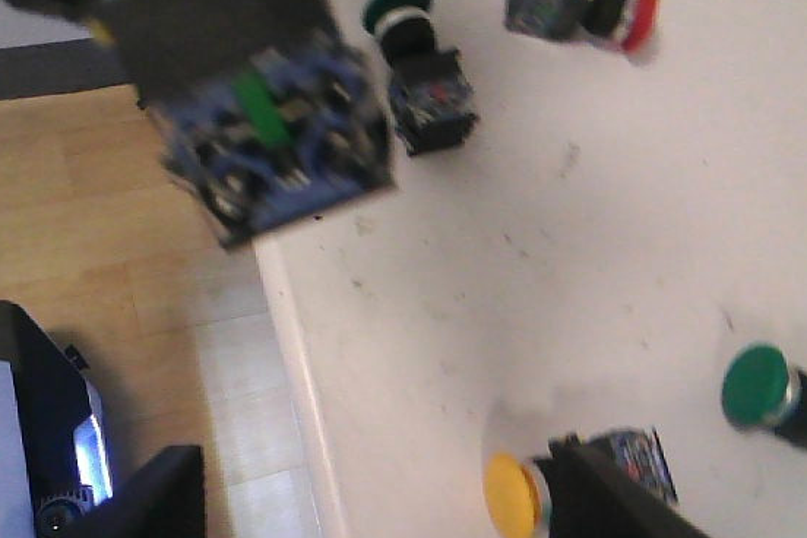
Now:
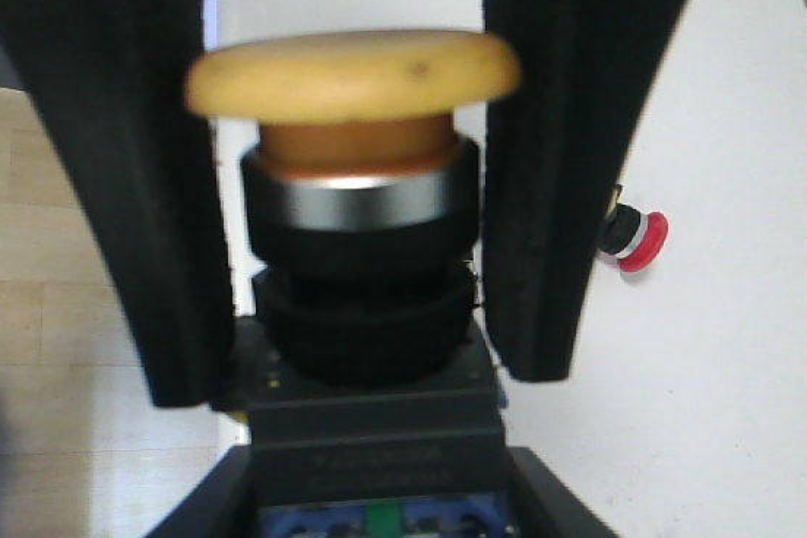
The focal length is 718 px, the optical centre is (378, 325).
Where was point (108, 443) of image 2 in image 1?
[219, 394]
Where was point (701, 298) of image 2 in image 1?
[723, 66]
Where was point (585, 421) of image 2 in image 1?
[618, 212]
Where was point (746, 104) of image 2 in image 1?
out of view
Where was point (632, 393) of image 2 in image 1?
[663, 175]
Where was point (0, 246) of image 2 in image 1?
[79, 239]
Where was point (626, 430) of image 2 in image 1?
[663, 212]
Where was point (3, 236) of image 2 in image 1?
[79, 230]
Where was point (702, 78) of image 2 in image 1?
out of view
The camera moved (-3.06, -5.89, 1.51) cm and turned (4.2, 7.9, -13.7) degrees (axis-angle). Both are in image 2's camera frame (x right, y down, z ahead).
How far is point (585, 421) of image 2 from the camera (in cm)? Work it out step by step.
Same point in image 1: (618, 212)
Lens distortion: small
With the camera's turn undone = (618, 212) rotated by (-4.2, -7.9, 13.7) degrees = (525, 314)
Parallax in y = 314 − 421 = -107 px
Pixels from centre = 314 − 325 = -11 px
Depth = (focal length × move down − pixels from centre × move ahead) / parallax = (718 × (-5.89) − (-11) × 1.51) / (-107) = (-4229.02 − (-16.61)) / (-107) = -4212.41 / (-107) = 39.4 cm
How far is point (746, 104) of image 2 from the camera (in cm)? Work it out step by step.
Same point in image 1: out of view, so can't triangulate
Depth by eye ≈ 52.3 cm
